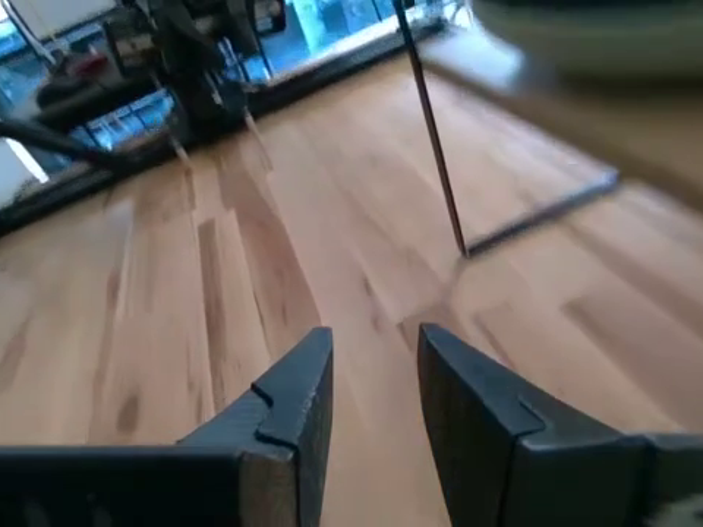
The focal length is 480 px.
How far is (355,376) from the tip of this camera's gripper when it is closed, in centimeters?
19.6

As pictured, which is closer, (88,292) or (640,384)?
(640,384)

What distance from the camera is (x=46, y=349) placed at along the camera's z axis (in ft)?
1.375

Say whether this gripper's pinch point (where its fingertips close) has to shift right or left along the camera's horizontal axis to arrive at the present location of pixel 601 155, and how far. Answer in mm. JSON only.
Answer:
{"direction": "right", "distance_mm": 77}

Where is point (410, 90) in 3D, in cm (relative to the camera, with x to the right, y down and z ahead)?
(7.4, -21.8, 60.2)

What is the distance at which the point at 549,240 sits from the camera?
33.7 centimetres

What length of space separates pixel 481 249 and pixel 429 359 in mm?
270

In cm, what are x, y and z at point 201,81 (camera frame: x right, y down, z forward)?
(-20.6, -25.0, 64.0)

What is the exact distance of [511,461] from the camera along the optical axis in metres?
0.062

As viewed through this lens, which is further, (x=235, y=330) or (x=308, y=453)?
(x=235, y=330)

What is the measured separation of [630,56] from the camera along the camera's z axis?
14.4 cm

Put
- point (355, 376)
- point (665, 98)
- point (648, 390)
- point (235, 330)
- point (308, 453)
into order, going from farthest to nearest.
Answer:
point (235, 330) > point (355, 376) > point (648, 390) > point (665, 98) > point (308, 453)

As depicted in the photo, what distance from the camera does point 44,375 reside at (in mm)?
392

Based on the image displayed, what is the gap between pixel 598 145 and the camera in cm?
15.9

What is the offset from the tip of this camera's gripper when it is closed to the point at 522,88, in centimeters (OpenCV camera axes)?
(6.4, -9.0, 8.7)

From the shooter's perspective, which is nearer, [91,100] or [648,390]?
[648,390]

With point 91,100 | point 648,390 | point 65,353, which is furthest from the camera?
point 91,100

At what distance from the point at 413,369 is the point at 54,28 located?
126.03 inches

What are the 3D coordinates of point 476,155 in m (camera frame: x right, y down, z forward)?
(0.115, -0.100, 0.445)

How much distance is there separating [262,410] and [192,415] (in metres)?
0.277

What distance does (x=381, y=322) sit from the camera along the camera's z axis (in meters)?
0.325

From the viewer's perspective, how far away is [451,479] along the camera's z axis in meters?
0.083

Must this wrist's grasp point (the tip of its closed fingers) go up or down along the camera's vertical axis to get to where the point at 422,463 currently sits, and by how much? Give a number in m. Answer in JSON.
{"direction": "down", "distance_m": 0.084}

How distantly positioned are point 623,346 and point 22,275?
2.011 feet

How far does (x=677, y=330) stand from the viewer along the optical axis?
260 millimetres

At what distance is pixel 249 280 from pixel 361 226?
0.108m

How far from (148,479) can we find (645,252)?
1.109ft
